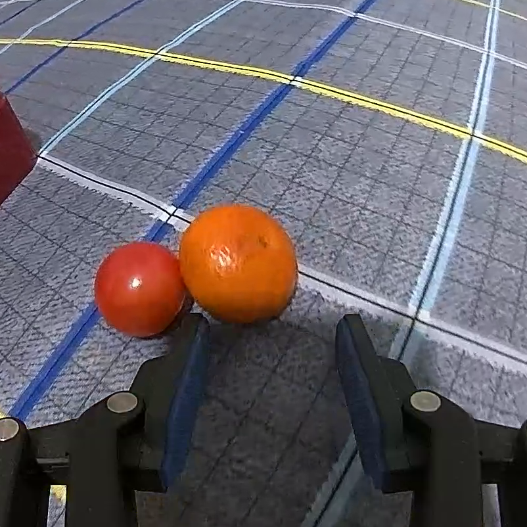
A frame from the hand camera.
**If x were measured rightward from the left edge, which of the red fruit located at (140, 293) and the image centre would have the higher x, the object or the centre?
A. the object
B. the centre**
B. the centre

**If this photo were mirrored horizontally, which would appear on the right, the small orange located at (235, 254) or the red fruit located at (140, 293)?
A. the small orange
B. the red fruit**
B. the red fruit

